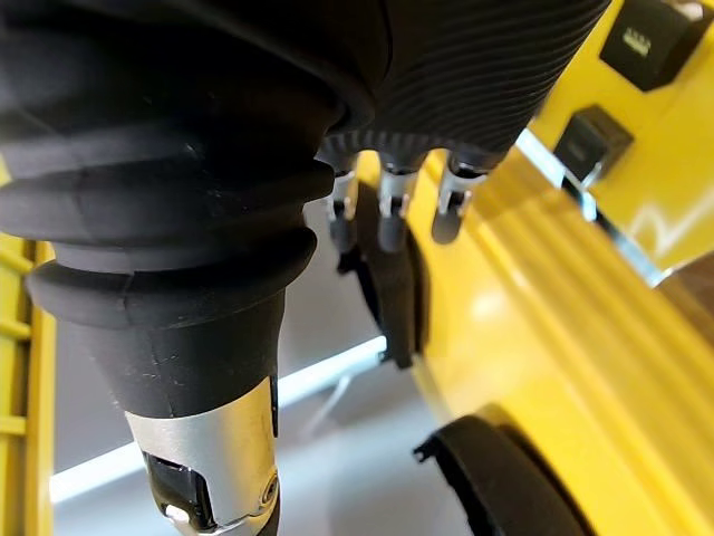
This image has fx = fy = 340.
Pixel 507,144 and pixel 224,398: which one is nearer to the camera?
pixel 224,398
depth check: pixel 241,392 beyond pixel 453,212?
No
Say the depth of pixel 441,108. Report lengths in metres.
0.075
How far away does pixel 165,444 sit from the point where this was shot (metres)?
0.074
